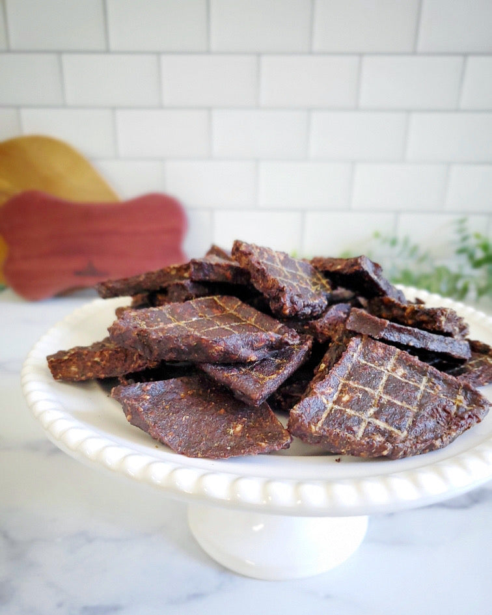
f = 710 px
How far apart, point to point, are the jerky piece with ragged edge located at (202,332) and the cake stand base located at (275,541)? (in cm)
around 12.1 cm
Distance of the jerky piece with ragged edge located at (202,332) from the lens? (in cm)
around 35.8 cm
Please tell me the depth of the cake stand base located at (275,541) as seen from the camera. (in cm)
around 38.1 cm
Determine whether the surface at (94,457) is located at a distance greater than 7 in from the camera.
yes
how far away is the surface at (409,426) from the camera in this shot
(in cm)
around 33.0 cm
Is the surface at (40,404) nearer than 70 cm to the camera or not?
yes
